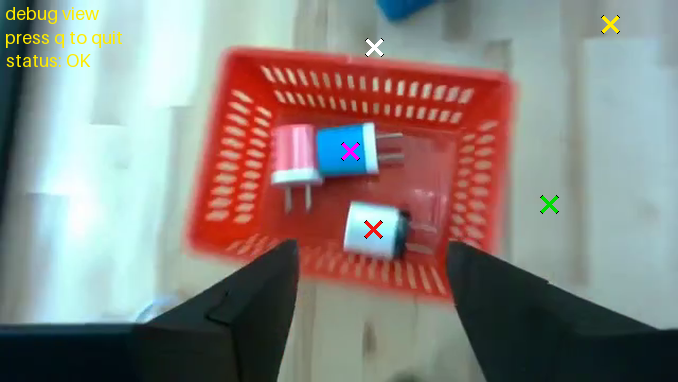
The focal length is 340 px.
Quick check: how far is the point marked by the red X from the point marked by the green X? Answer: 11.2 centimeters
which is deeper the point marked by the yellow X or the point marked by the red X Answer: the point marked by the yellow X
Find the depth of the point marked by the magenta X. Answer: 19.8 centimeters
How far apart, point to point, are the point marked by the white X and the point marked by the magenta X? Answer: 9.4 centimeters
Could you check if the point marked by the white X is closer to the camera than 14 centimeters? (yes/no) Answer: no
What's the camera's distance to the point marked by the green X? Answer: 20.9 centimeters
